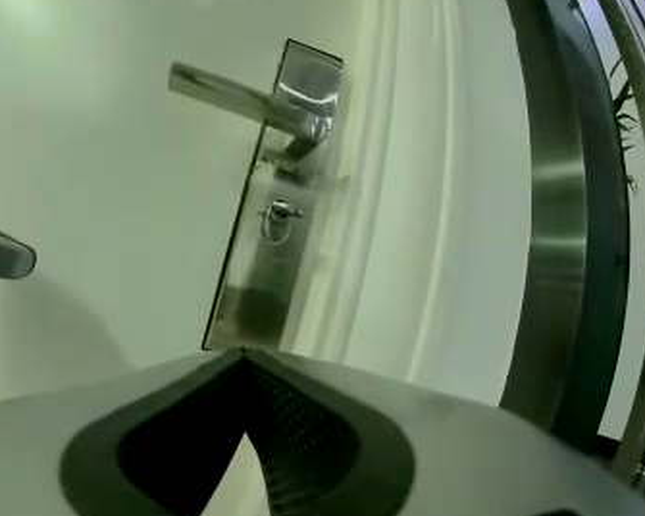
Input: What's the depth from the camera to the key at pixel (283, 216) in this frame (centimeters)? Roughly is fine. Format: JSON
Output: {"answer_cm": 26}
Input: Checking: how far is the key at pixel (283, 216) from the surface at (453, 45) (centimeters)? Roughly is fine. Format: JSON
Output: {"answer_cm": 31}
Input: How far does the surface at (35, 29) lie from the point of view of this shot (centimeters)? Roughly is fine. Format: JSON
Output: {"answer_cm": 15}
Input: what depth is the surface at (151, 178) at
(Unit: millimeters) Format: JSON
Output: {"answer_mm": 222}
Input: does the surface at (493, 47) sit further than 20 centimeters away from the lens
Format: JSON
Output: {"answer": true}
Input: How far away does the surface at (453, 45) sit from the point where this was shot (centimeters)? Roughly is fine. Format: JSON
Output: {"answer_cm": 31}
